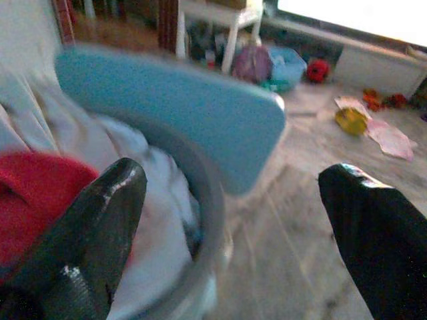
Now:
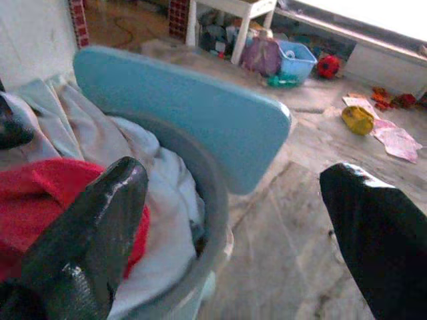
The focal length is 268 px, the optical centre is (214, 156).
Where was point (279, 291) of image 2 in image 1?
[284, 299]
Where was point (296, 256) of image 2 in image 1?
[299, 261]
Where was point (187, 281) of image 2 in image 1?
[182, 287]
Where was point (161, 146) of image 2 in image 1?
[149, 145]
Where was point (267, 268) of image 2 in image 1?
[270, 276]
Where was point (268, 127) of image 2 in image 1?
[263, 122]
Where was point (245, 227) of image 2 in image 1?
[244, 235]
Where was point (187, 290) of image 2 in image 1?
[183, 298]
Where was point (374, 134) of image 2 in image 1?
[368, 134]
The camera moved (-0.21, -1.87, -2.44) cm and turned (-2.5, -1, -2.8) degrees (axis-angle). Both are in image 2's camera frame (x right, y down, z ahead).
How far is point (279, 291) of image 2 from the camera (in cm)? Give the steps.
Same point in image 1: (284, 299)
Lens distortion: small
With the camera's turn undone = (284, 299) rotated by (2.5, 1, 2.8) degrees = (281, 288)
Shift in y = 288 − 291 = -3 px, too small to triangulate
Estimated depth ≈ 83.8 cm
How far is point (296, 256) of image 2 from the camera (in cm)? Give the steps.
Same point in image 1: (299, 261)
Lens distortion: small
With the camera's turn undone = (299, 261) rotated by (2.5, 1, 2.8) degrees = (298, 252)
Shift in y = 252 − 256 = -4 px, too small to triangulate
Estimated depth ≈ 92.1 cm
